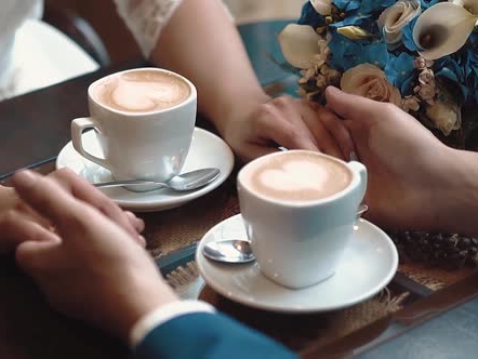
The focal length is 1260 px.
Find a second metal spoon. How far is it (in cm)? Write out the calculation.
Location: (173, 182)
Edges: (95, 186), (220, 174)
Size in pixels = √((220 - 95)² + (186 - 174)²) = 126 px
Physical size ≈ 10.8 cm
Depth = focal length × physical size / size in pixels = 1260 × 10.8 / 126 = 108.0 cm
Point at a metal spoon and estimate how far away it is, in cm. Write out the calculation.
Location: (240, 249)
Edges: (208, 257), (368, 208)
Size in pixels = √((368 - 208)² + (257 - 208)²) = 167 px
Physical size ≈ 12.9 cm
Depth = focal length × physical size / size in pixels = 1260 × 12.9 / 167 = 97.3 cm
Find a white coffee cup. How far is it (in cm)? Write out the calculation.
Location: (302, 217)
Edges: (288, 287), (310, 151)
Size in pixels = √((310 - 288)² + (287 - 151)²) = 138 px
Physical size ≈ 9.9 cm
Depth = focal length × physical size / size in pixels = 1260 × 9.9 / 138 = 90.4 cm
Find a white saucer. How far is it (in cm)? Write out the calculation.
Location: (321, 296)
Edges: (202, 275), (395, 270)
Size in pixels = √((395 - 202)² + (275 - 270)²) = 193 px
Physical size ≈ 14.4 cm
Depth = focal length × physical size / size in pixels = 1260 × 14.4 / 193 = 94.0 cm
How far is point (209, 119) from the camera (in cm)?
125.0
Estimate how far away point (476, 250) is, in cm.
101.3
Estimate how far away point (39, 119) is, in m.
1.261
